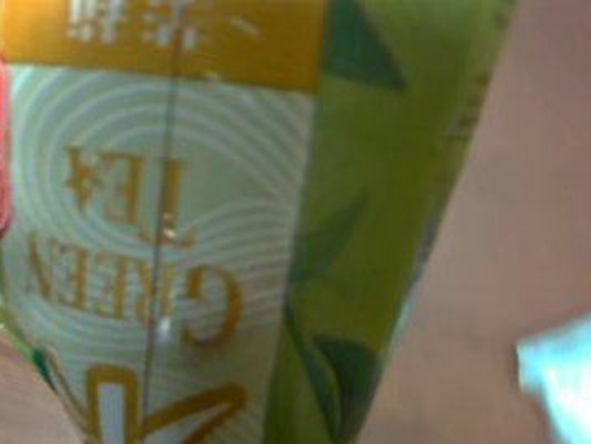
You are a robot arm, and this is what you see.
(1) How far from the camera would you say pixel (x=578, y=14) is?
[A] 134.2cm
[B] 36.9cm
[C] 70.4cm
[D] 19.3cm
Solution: B
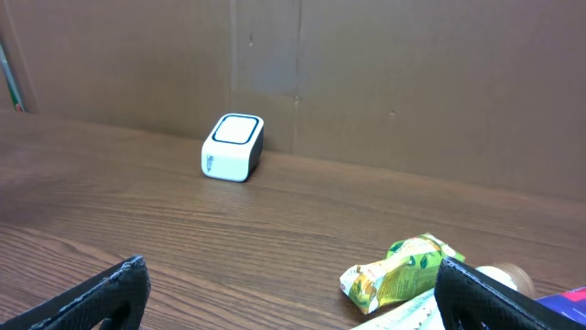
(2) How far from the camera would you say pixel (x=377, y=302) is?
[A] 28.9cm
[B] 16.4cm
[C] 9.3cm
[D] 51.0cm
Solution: A
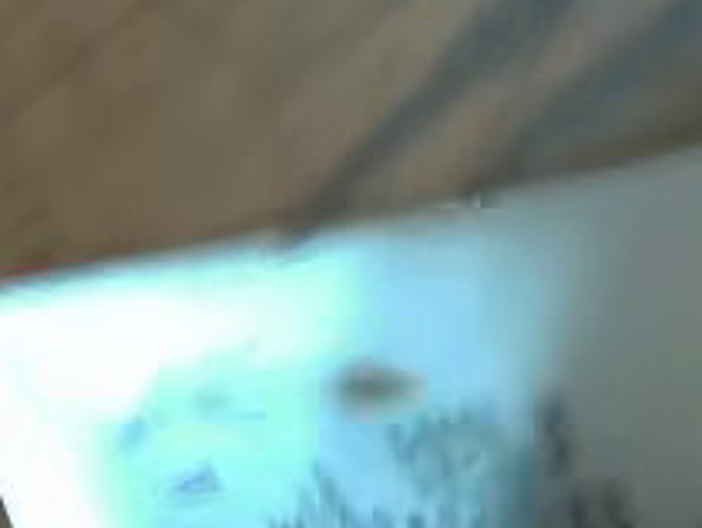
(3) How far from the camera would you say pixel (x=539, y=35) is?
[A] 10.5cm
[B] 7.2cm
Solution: A
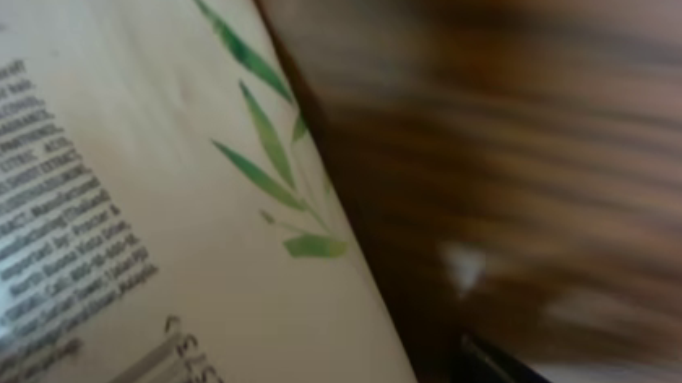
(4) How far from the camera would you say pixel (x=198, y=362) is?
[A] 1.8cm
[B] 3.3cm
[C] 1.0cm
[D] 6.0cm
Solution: D
